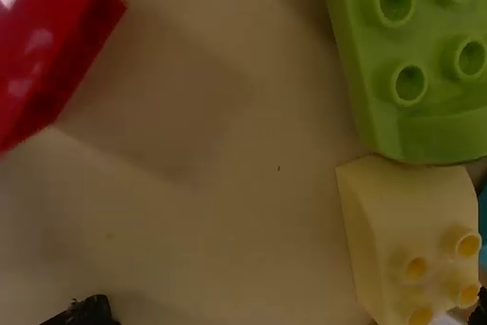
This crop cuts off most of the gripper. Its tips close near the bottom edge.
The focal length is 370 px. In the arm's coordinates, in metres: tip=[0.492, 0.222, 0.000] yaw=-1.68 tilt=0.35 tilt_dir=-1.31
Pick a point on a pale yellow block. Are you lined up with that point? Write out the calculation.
Pale yellow block: at (409, 216)
Going straight down, the gripper lands at: (271, 283)
Offset right in the picture ≈ 0.032 m
Offset up in the picture ≈ 0.025 m
Picture right, in the arm's axes = (cos(yaw), sin(yaw)) = (cos(-1.68), sin(-1.68)) = (-0.109, -0.994)
Picture up, in the arm's axes = (-sin(yaw), cos(yaw)) = (0.994, -0.109)
Move = offset right × picture right + offset up × picture up = 0.032 × (-0.109, -0.994) + 0.025 × (0.994, -0.109) = (0.021, -0.035) m
Target = tip + move = (0.492, 0.222) + (0.021, -0.035) = (0.513, 0.187) m
Distance to move = √(0.021² + (-0.035)²) = 0.041 m
Lined up (within 0.02 m)? 0.041 ≥ 0.02, so no
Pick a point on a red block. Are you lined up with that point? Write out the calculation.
Red block: at (50, 8)
Going straight down, the gripper lands at: (271, 283)
Offset right in the picture ≈ -0.039 m
Offset up in the picture ≈ 0.069 m
Picture right, in the arm's axes = (cos(yaw), sin(yaw)) = (cos(-1.68), sin(-1.68)) = (-0.109, -0.994)
Picture up, in the arm's axes = (-sin(yaw), cos(yaw)) = (0.994, -0.109)
Move = offset right × picture right + offset up × picture up = -0.039 × (-0.109, -0.994) + 0.069 × (0.994, -0.109) = (0.073, 0.031) m
Target = tip + move = (0.492, 0.222) + (0.073, 0.031) = (0.565, 0.253) m
Distance to move = √(0.073² + 0.031²) = 0.079 m
Lined up (within 0.02 m)? 0.079 ≥ 0.02, so no
